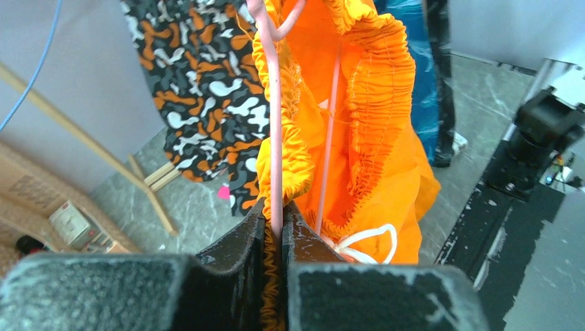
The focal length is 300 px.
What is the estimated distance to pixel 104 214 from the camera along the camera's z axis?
66.3 centimetres

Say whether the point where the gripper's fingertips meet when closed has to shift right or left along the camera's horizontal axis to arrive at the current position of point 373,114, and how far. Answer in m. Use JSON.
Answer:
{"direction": "right", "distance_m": 0.062}

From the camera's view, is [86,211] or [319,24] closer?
[319,24]

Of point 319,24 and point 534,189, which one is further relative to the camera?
point 534,189

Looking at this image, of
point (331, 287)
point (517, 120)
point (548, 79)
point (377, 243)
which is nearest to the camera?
point (331, 287)

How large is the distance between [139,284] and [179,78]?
2.103 ft

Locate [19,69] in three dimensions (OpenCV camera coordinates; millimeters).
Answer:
(-489, -176, 530)

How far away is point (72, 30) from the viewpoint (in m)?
0.560

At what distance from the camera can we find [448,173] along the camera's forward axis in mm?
573

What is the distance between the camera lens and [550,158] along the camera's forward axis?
1.627 ft

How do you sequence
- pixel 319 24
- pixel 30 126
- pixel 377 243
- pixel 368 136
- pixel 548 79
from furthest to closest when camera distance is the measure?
pixel 548 79
pixel 30 126
pixel 377 243
pixel 368 136
pixel 319 24

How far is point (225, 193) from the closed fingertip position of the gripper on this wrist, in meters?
0.512

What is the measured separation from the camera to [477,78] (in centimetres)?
68.8

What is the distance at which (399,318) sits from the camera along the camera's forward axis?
0.099 feet

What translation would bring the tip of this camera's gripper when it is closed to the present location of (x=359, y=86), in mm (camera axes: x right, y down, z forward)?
(51, -71, 48)

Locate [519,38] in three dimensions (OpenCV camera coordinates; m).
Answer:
(0.525, -0.298, 0.679)

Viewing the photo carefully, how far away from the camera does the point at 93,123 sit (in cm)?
66.2

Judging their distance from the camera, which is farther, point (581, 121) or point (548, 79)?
point (548, 79)

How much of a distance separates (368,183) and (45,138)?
2.259 ft

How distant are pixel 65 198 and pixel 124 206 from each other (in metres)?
0.116

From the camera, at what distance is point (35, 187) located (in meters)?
0.610

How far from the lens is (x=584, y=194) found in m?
0.503

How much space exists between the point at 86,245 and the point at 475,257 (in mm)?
748

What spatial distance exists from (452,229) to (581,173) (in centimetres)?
25.2

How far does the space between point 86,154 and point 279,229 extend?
0.743 meters

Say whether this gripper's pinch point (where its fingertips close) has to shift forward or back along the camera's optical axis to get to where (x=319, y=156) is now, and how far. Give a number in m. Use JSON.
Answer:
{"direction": "forward", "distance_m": 0.050}

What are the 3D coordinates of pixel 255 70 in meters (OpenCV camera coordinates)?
(-0.066, -0.177, 0.546)
